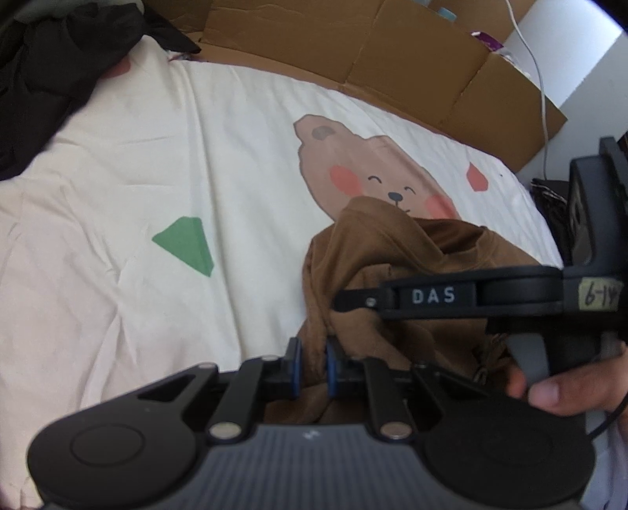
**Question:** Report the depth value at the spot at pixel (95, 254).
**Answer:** approx. 6.0 in

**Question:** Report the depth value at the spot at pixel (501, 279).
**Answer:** approx. 3.5 in

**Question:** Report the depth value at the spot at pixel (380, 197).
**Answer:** approx. 11.0 in

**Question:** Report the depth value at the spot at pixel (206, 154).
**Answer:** approx. 8.9 in

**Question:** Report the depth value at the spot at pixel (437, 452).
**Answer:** approx. 1.8 in

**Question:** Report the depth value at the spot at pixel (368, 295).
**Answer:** approx. 6.2 in

